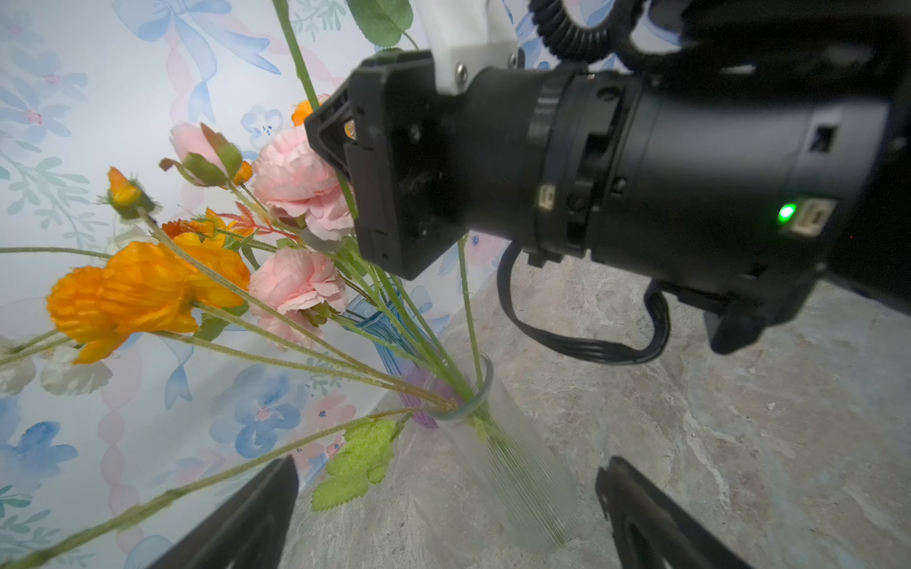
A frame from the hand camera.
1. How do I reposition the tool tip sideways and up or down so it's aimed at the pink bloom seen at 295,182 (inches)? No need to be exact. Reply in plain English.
Translate 3 inches left and 2 inches up.
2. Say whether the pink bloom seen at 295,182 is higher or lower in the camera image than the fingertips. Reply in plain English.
The pink bloom seen at 295,182 is higher in the camera image.
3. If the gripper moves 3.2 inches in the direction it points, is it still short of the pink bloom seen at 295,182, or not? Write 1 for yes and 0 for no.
1
